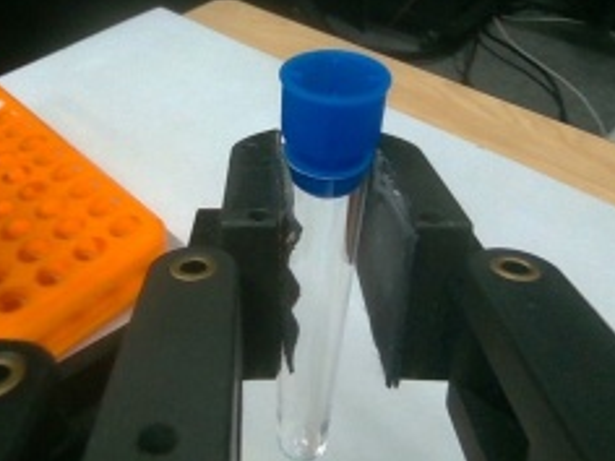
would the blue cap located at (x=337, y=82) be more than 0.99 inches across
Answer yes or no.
No.
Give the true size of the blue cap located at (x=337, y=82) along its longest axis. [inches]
0.8
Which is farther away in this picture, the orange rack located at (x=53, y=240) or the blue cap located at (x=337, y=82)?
orange rack
